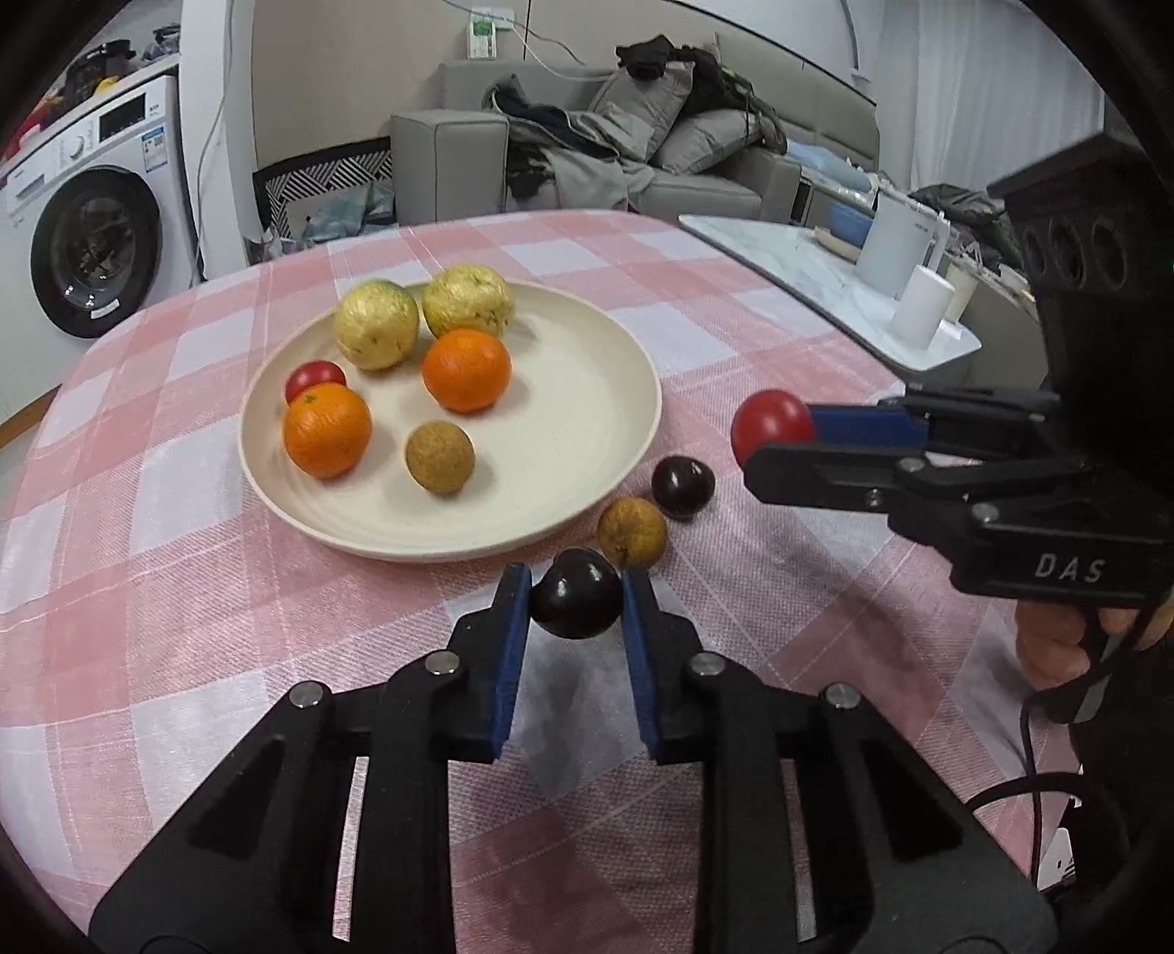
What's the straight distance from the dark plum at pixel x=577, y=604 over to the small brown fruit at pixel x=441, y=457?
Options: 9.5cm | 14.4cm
9.5cm
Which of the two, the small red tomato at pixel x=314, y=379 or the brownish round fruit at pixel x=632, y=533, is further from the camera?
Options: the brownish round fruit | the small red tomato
the small red tomato
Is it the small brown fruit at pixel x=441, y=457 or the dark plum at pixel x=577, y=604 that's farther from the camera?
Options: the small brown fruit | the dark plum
the small brown fruit
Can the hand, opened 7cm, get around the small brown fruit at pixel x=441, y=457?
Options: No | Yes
Yes
